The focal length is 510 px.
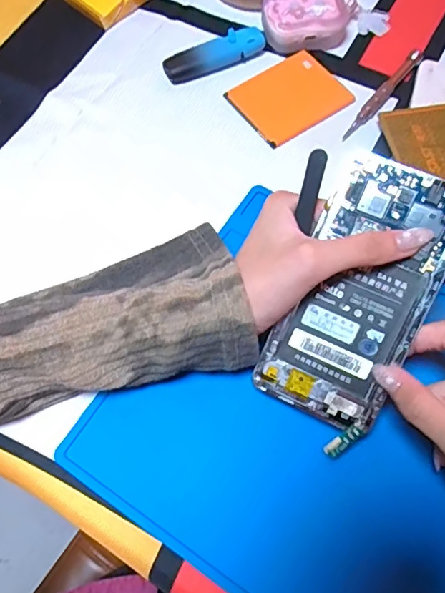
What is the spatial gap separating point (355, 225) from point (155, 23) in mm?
282

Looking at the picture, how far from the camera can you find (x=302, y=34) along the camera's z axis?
41.1cm

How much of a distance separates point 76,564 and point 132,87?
0.50 metres

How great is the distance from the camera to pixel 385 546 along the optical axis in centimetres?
28.2

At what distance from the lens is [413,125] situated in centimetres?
38.3

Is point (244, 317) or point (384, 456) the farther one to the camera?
point (384, 456)

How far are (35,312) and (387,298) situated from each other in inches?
7.51

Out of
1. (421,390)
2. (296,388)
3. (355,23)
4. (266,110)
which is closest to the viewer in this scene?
(421,390)

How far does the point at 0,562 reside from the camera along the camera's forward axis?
0.94 metres

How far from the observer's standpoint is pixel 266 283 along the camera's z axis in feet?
0.87

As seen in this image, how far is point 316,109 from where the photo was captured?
0.40m

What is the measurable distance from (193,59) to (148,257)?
0.597ft

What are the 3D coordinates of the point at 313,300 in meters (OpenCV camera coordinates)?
(0.051, 0.002, 0.285)

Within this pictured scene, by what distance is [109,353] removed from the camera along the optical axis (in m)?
0.27

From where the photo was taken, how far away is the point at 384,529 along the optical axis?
0.934 ft

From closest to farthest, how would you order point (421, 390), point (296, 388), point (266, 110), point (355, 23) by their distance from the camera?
point (421, 390) → point (296, 388) → point (266, 110) → point (355, 23)

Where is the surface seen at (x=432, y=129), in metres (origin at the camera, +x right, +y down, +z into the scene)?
(0.154, -0.122, 0.383)

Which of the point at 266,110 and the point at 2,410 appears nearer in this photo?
the point at 2,410

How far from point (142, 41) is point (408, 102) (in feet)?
0.73

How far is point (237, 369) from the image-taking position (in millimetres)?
290

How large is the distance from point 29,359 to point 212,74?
10.76 inches

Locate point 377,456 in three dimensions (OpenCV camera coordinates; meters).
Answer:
(0.090, 0.093, 0.297)

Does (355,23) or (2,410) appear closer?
(2,410)
